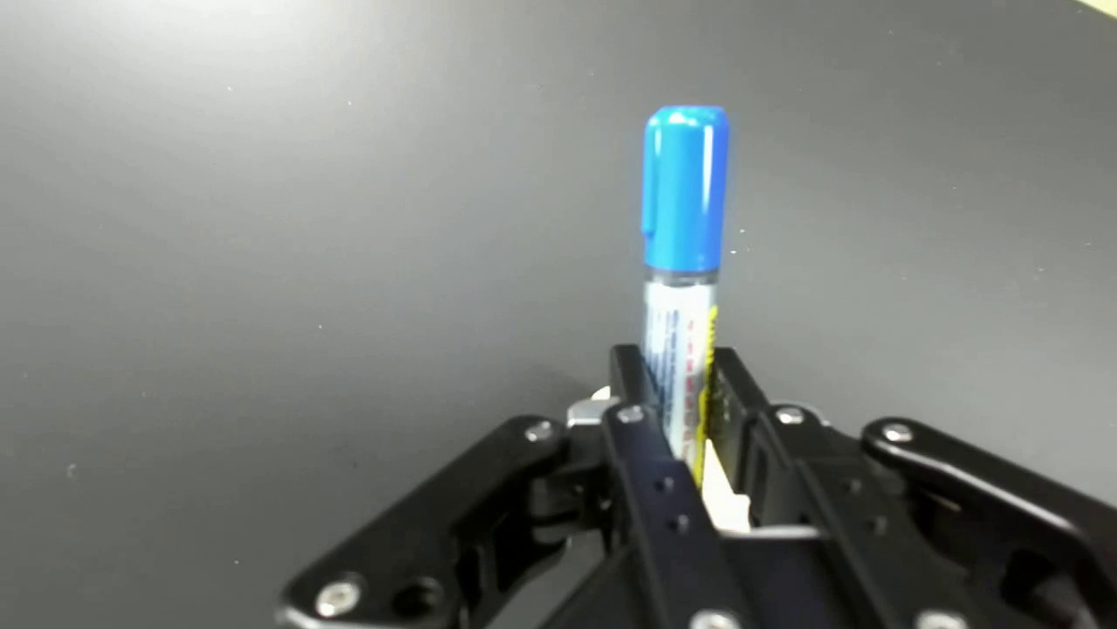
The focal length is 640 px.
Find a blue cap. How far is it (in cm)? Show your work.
Pixel: (688, 129)
Edge pixels: (679, 270), (688, 106)
Size in the image = √((688 - 679)² + (270 - 106)²) = 164 px
True size ≈ 3.7 cm
Distance from the camera = focal length · true size / size in the image = 640 · 3.7 / 164 = 14.4 cm
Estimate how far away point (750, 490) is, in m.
0.14
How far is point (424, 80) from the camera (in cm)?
36.9
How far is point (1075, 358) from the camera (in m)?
0.37
